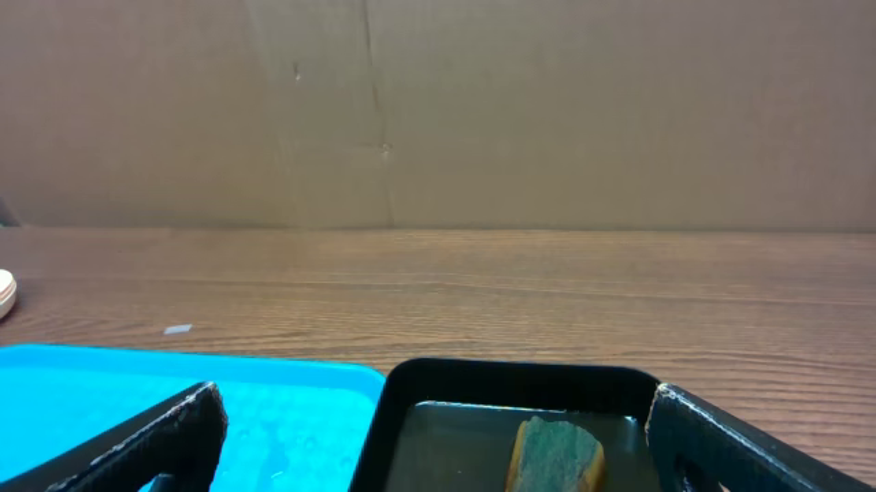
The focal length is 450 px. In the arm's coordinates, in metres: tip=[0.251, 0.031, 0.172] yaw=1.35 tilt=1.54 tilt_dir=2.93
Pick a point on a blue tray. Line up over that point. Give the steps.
Blue tray: at (74, 388)
Spot straight below the gripper: below the image
Offset right in the image ≈ -0.324 m
Offset up in the image ≈ 0.212 m
Image right, in the arm's axes = (cos(yaw), sin(yaw)) = (cos(1.35), sin(1.35)) = (0.219, 0.976)
Image up, in the arm's axes = (-sin(yaw), cos(yaw)) = (-0.976, 0.219)
Move = offset right × image right + offset up × image up = -0.324 × (0.219, 0.976) + 0.212 × (-0.976, 0.219) = (-0.278, -0.270) m
Target = tip + move = (0.251, 0.031) + (-0.278, -0.270) = (-0.027, -0.239) m
Distance to move = √((-0.278)² + (-0.270)²) = 0.388 m
Lined up to begin with (within 0.02 m)? 0.388 ≥ 0.02, so no
